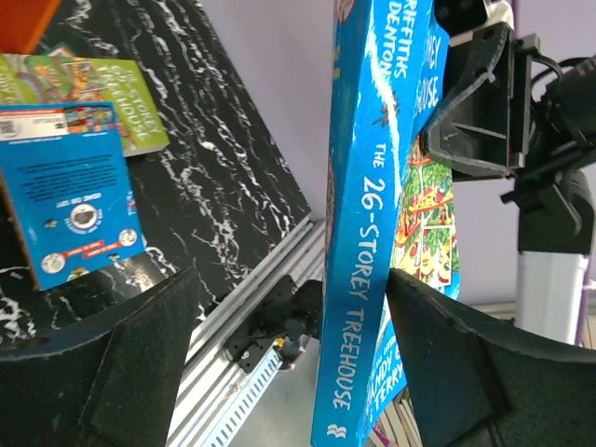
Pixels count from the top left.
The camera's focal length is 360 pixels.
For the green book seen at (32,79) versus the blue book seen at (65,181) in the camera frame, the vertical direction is up.
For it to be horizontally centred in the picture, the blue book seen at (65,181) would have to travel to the right.
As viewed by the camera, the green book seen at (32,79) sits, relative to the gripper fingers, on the left.
